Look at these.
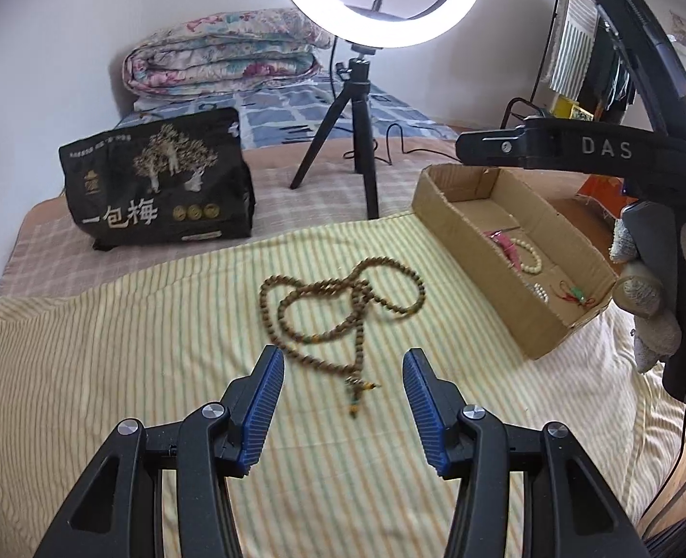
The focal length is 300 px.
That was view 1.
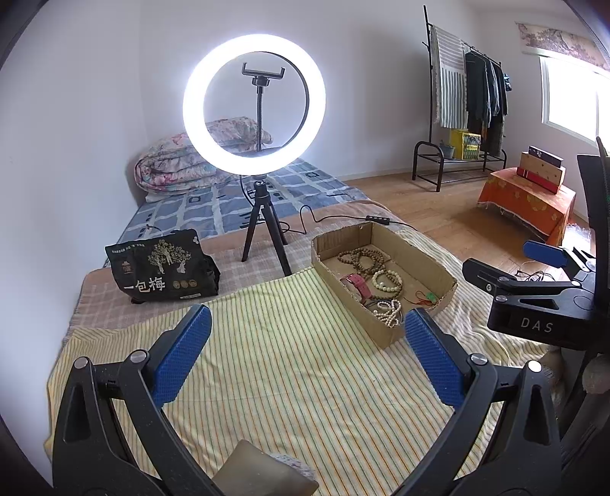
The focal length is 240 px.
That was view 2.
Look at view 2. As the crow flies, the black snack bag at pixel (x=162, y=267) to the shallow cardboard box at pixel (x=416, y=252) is 19.8 inches.
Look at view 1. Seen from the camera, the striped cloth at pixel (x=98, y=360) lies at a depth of 7.8 inches.
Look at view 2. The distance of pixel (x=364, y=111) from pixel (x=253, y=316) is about 75.2 inches.
